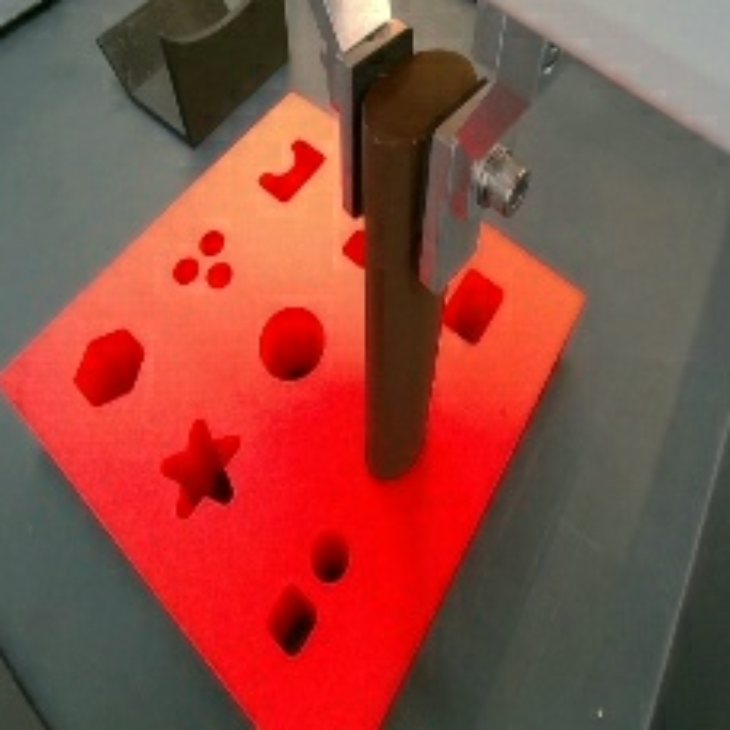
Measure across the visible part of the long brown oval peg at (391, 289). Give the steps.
Real size ~ 13.8 cm
Edges: (366, 456), (428, 51)
Apparent size = sqrt((428 - 366)**2 + (456 - 51)**2) = 410 px
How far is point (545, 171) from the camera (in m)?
0.404
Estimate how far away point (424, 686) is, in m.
0.244
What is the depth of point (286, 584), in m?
0.217
